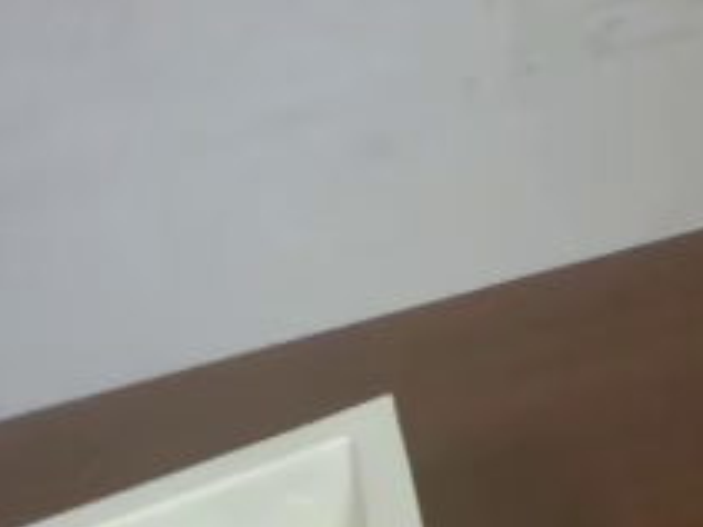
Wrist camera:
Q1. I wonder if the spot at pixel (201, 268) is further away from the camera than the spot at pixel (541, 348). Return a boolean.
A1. true

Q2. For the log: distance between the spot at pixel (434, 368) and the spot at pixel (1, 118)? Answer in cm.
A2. 26.9 cm

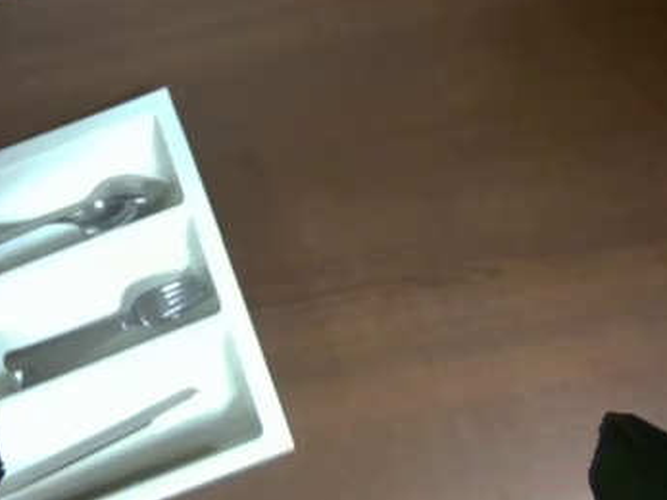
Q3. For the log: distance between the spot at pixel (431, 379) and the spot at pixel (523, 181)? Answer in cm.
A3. 19.7 cm

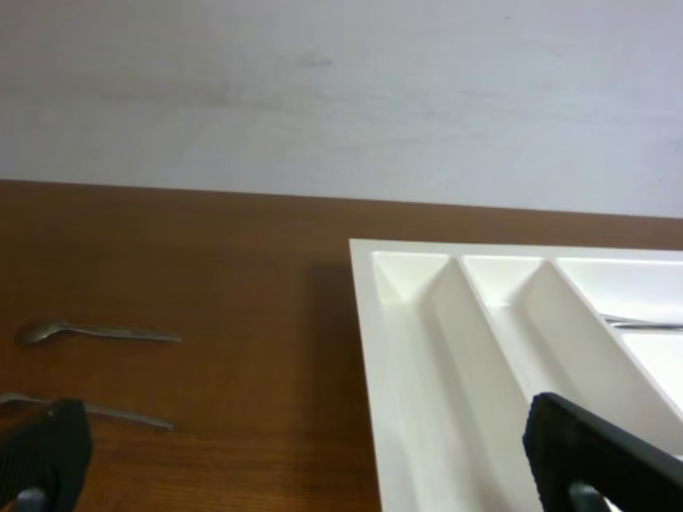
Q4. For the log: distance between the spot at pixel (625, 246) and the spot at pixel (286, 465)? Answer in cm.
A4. 48.1 cm

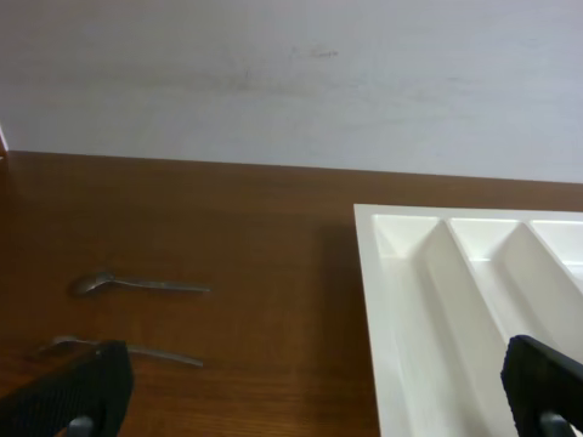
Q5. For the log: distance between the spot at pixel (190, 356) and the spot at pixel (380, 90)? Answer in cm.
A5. 43.7 cm

